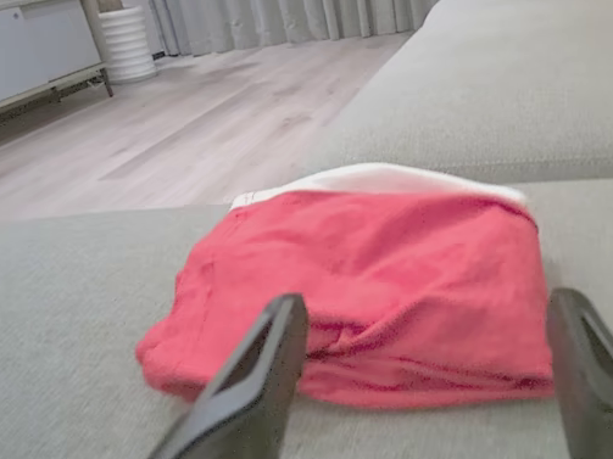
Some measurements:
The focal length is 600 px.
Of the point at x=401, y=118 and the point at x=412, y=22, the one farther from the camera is the point at x=412, y=22.
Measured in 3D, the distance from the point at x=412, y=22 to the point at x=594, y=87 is 3.16m.
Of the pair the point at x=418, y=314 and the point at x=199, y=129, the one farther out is the point at x=199, y=129.
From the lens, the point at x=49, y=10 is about 2.84m away.
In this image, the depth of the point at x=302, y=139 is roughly 1.98m.
